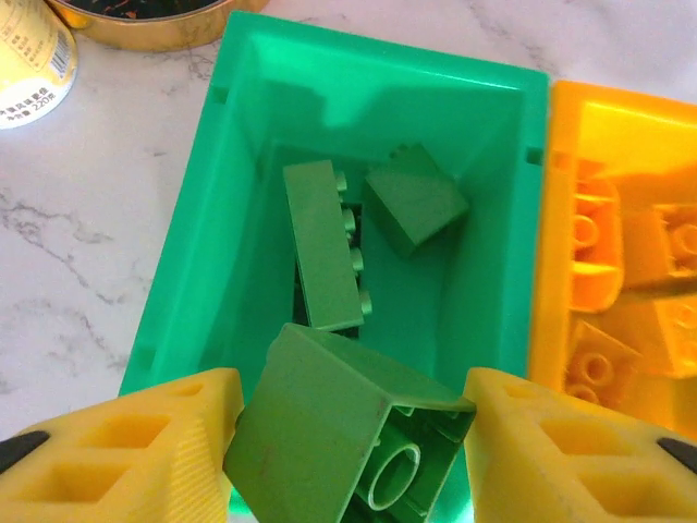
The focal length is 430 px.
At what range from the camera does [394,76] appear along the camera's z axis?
160 mm

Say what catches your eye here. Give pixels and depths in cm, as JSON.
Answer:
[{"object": "green brick", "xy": [317, 414], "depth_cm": 7.4}, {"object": "small jar", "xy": [27, 60], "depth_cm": 19.7}]

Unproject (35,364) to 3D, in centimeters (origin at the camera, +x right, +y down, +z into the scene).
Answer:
(-14.6, 4.9, 19.7)

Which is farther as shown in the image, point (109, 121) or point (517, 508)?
point (109, 121)

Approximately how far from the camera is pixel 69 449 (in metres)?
0.061

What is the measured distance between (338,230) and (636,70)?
0.223 metres

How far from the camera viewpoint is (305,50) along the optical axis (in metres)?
0.155

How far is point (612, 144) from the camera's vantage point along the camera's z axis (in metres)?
0.175

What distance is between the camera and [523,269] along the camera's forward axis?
140 millimetres

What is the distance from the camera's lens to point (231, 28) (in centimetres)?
15.1

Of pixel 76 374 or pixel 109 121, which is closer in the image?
pixel 76 374

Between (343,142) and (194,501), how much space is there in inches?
6.84

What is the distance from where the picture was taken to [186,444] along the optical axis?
0.066 metres

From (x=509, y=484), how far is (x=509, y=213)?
98 mm

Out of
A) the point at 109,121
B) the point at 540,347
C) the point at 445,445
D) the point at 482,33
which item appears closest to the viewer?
the point at 445,445

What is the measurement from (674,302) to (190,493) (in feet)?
0.642

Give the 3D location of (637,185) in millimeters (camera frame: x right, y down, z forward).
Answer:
(135, -34, 197)

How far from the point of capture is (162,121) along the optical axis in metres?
0.226
